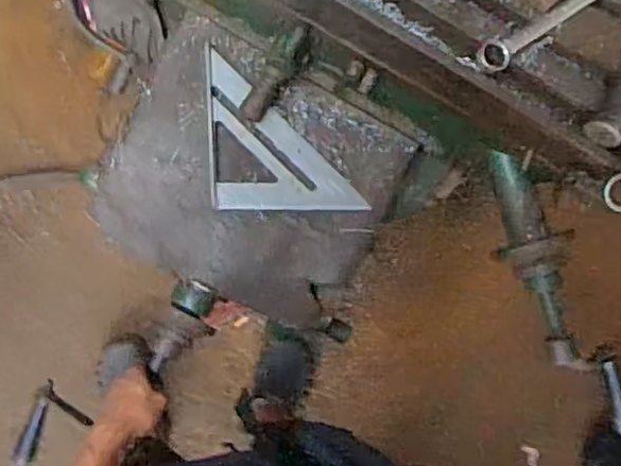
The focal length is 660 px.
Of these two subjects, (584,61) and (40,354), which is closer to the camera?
(584,61)

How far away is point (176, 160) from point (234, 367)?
0.872 metres

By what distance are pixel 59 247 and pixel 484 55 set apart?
3.647ft

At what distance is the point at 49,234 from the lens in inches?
56.21

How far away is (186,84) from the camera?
71.0 cm

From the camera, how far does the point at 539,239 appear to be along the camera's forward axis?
714 millimetres

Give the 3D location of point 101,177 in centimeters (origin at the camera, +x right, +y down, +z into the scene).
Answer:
(-22.8, -6.0, 70.6)

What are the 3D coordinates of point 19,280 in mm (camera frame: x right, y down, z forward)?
(-648, 106, 1420)

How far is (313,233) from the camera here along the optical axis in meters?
0.726

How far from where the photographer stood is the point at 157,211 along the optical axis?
710 mm

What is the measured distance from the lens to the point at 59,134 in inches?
56.88

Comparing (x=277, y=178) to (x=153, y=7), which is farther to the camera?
(x=153, y=7)

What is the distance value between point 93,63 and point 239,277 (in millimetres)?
929

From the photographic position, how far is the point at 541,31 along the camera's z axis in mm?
622

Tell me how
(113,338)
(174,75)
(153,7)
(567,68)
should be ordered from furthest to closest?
(113,338) > (153,7) > (174,75) > (567,68)

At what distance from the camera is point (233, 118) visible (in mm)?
716

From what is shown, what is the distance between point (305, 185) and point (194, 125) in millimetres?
135

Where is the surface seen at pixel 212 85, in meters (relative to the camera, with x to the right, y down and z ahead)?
(-0.106, -0.158, 0.712)

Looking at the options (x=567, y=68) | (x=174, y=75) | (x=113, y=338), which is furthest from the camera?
(x=113, y=338)

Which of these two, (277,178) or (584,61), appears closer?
(584,61)

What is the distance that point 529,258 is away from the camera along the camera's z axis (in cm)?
71.9

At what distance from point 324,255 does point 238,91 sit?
0.662ft

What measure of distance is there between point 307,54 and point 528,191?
27.2 centimetres
